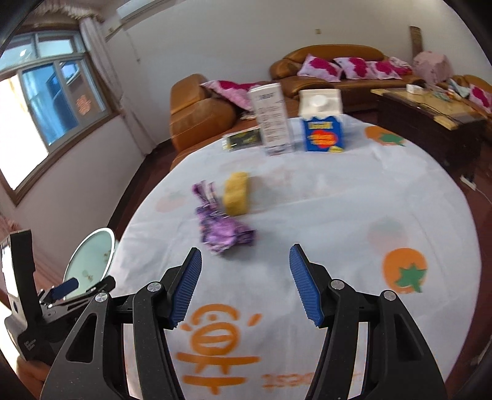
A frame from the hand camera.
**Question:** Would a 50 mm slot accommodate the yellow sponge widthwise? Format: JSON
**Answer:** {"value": true}

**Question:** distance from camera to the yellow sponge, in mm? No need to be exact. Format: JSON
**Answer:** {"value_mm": 255}

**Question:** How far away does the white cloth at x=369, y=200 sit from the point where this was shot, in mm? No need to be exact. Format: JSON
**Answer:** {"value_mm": 206}

